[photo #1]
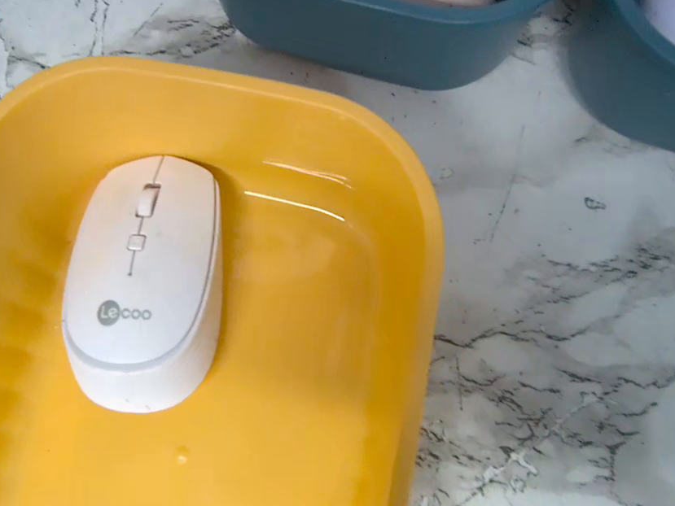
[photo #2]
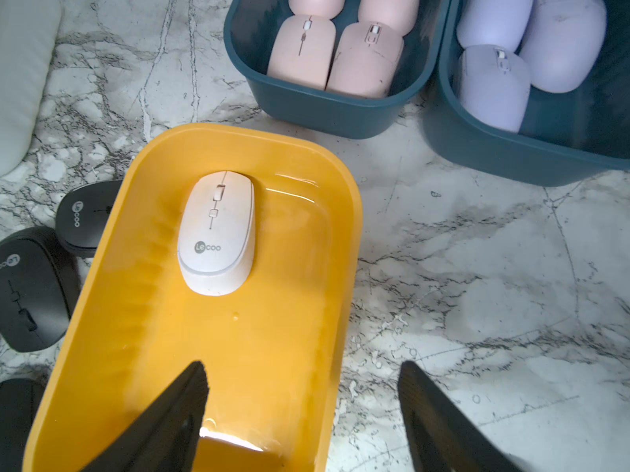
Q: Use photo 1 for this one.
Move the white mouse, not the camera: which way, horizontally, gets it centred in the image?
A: right
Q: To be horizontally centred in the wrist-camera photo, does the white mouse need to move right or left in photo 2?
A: right
